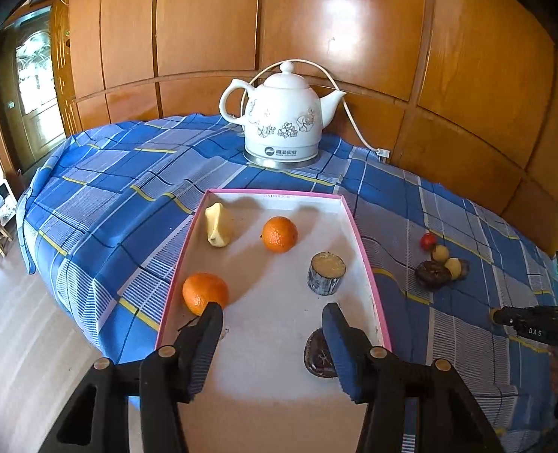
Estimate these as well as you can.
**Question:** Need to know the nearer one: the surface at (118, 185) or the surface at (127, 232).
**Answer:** the surface at (127, 232)

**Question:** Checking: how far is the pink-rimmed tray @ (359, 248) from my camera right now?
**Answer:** 0.238 m

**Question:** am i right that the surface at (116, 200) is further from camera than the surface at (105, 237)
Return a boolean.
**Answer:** true

